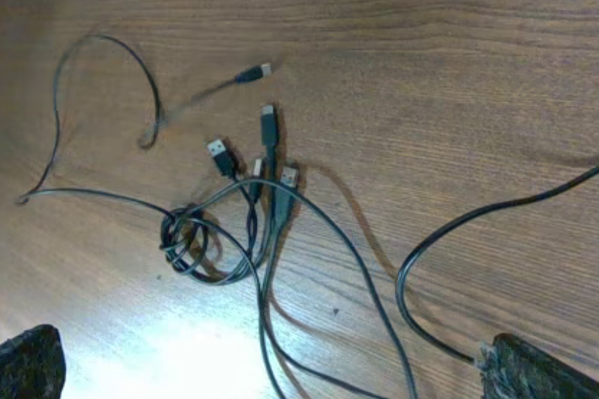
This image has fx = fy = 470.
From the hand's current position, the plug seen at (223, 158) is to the left.
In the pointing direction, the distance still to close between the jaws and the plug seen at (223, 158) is 27.2 centimeters.
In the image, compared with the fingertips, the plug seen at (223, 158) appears higher.
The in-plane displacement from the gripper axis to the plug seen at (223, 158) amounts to 4.6 centimeters left and 6.4 centimeters down.
